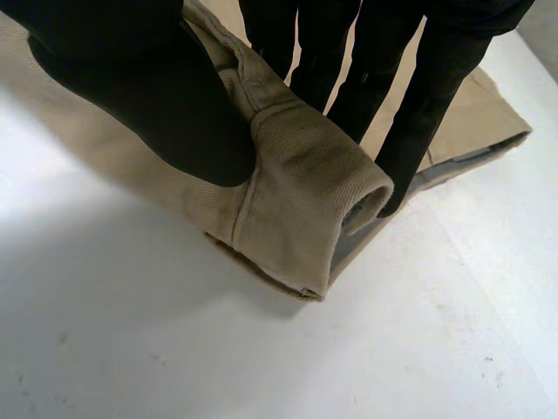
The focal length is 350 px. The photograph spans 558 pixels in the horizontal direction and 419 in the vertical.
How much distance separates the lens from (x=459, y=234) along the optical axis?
0.807ft

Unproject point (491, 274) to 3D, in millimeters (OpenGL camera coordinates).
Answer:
(154, -48, -243)

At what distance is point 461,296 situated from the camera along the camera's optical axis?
0.715ft

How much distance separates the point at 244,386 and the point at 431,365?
4.25 inches

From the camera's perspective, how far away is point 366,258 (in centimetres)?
19.3

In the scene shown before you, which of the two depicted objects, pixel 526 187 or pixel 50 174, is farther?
pixel 526 187

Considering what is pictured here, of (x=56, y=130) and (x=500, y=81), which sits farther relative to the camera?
(x=500, y=81)

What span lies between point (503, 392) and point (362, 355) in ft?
0.343

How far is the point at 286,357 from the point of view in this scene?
147 millimetres

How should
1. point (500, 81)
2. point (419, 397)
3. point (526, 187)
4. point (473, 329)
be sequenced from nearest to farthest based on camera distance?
point (419, 397) → point (473, 329) → point (526, 187) → point (500, 81)

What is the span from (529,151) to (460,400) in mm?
313

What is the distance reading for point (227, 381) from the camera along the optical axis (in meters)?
0.131

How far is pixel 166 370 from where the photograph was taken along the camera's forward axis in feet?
0.405

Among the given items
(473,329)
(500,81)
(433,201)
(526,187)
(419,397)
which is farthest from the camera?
(500,81)

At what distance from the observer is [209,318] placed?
0.139m

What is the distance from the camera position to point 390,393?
163 mm

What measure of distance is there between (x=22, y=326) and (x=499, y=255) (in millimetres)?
292

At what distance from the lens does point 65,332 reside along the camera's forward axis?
11.5 cm

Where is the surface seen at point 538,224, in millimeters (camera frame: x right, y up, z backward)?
(239, -16, -310)

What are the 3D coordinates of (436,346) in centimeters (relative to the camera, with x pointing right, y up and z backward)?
(8.9, -7.8, -18.9)

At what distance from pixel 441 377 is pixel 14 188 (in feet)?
0.712

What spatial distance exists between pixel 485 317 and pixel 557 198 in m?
0.224

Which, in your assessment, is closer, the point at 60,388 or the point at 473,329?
the point at 60,388
